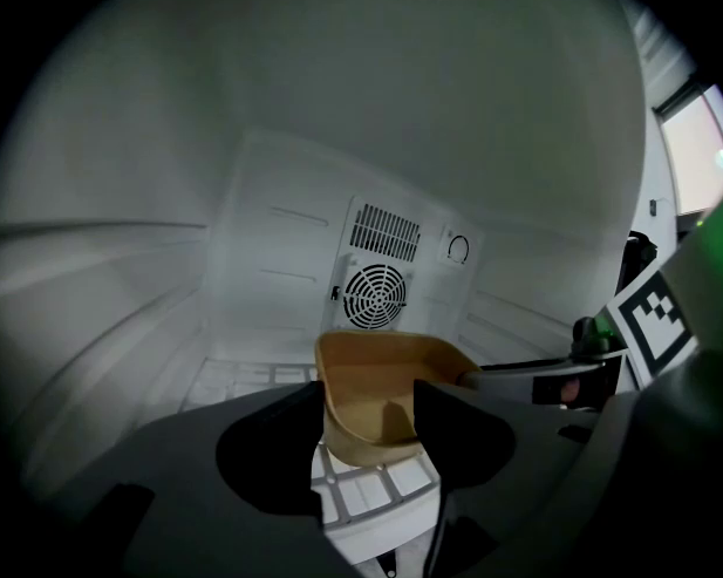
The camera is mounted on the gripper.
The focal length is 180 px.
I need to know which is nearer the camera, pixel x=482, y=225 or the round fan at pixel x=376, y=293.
The round fan at pixel x=376, y=293
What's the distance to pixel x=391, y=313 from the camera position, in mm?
215 millimetres
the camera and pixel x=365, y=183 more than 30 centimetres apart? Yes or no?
No
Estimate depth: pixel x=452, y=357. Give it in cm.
15.2 centimetres
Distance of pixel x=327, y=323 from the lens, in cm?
19.9 centimetres
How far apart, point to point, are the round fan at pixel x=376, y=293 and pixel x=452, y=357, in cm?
10.3 centimetres
